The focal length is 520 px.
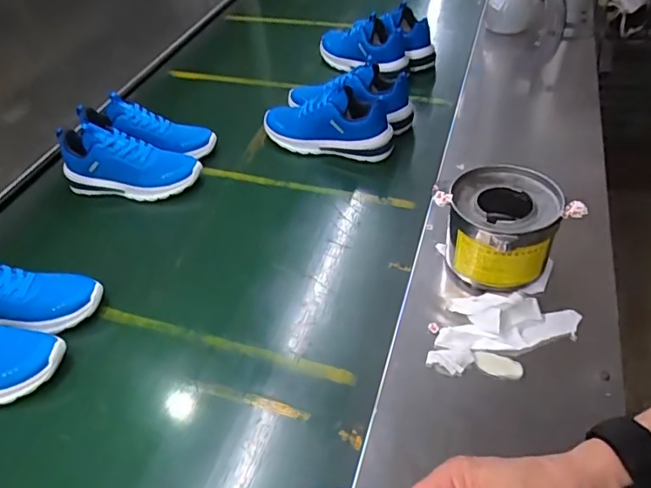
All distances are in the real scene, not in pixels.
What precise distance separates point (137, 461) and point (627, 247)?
5.230 ft

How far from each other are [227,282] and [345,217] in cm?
22.6

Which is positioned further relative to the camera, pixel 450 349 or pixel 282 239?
pixel 282 239

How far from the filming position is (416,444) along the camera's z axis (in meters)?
0.563

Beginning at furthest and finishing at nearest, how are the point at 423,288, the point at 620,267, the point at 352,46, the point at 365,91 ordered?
the point at 620,267 → the point at 352,46 → the point at 365,91 → the point at 423,288

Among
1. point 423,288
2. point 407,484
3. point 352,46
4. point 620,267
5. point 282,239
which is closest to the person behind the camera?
point 407,484

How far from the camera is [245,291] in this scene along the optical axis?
76.9 cm

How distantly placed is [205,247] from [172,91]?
67.8cm

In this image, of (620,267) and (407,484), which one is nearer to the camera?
(407,484)

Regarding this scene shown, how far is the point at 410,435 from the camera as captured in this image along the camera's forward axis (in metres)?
0.569

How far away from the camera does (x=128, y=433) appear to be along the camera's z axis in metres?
0.627

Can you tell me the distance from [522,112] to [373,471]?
1.103m

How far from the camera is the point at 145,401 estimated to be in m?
0.656

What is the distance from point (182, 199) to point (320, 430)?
52.6cm

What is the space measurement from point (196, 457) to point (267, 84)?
0.907m

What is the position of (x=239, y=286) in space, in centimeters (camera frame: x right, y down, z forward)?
(-13.0, 6.4, 77.6)

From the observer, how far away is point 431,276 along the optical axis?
733 millimetres

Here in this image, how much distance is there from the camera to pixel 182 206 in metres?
0.934

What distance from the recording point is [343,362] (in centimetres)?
67.3

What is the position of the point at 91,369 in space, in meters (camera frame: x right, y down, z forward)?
(-0.312, 0.168, 0.690)

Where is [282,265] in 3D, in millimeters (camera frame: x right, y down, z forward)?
(-65, 33, 791)

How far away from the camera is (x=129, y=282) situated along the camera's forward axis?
81.0 cm

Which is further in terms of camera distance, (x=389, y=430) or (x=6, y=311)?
(x=6, y=311)
